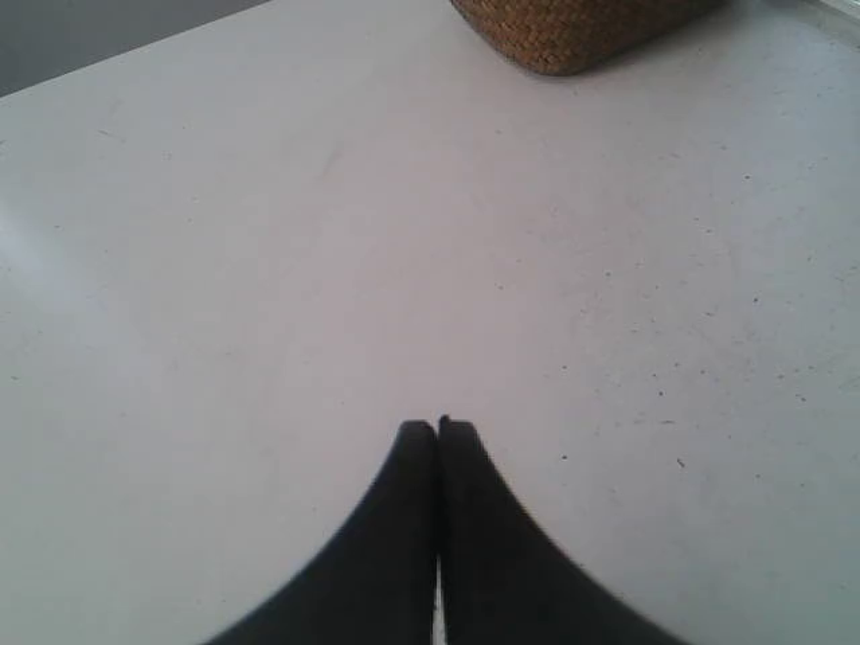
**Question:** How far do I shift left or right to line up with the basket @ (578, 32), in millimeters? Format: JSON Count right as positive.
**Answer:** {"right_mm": 87}

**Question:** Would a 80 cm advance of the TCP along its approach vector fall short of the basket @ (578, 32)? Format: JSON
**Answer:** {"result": false}

